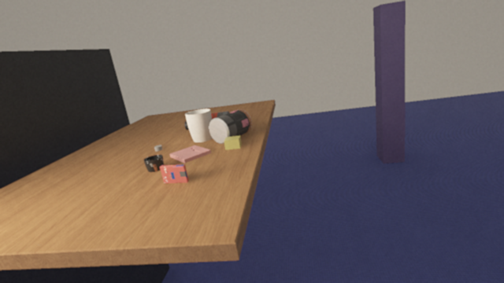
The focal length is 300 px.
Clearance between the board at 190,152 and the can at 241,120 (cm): 5
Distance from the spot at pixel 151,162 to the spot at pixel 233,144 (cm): 20
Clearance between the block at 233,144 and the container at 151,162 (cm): 16
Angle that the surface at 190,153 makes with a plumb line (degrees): 87
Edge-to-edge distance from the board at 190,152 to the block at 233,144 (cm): 4
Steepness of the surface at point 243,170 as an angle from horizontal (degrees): 0
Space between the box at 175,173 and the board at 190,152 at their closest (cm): 10
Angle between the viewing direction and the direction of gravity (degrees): 73
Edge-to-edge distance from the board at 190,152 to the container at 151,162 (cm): 4
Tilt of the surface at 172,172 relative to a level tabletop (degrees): 90
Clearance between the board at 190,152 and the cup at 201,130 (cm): 5
